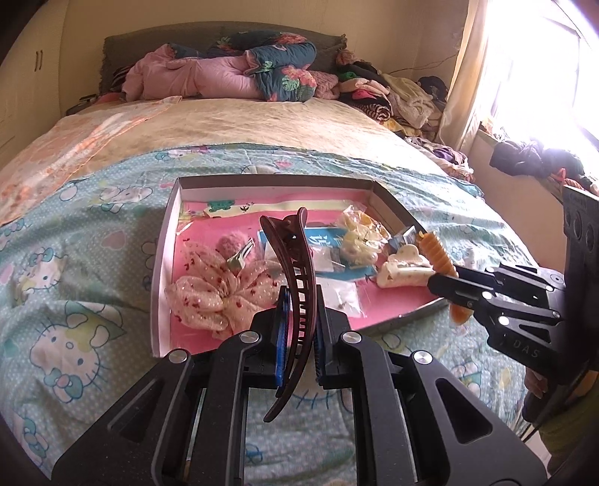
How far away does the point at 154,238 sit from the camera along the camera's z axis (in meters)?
0.22

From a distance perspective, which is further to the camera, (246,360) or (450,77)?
(450,77)

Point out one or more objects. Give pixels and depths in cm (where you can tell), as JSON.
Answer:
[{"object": "floral scrunchie", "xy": [210, 295], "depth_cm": 15.2}, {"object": "shallow pink-lined box", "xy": [165, 262], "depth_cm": 18.0}, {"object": "bright window", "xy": [543, 75]}, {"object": "cartoon-cat bedsheet", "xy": [75, 299]}, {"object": "orange clip", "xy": [440, 254], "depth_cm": 15.0}]

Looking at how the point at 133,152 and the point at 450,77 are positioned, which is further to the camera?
the point at 450,77

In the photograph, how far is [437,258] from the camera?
0.15 meters

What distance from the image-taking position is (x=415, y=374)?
5.8 centimetres

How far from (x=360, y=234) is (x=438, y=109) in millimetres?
1980

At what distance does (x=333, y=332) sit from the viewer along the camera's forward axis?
8.4cm

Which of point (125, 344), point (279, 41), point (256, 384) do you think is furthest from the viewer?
point (279, 41)

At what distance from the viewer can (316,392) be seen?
144 mm

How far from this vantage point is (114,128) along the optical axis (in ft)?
1.58

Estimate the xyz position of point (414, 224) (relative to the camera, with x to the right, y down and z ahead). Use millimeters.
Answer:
(159, -19, 288)

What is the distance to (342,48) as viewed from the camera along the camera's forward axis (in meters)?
1.50

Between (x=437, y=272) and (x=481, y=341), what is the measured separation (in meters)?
0.15

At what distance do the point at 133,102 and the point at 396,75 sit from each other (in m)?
2.33

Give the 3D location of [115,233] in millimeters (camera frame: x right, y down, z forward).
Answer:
(-218, -5, 210)

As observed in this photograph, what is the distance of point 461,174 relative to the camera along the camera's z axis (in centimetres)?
115.5

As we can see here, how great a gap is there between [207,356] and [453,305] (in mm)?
164
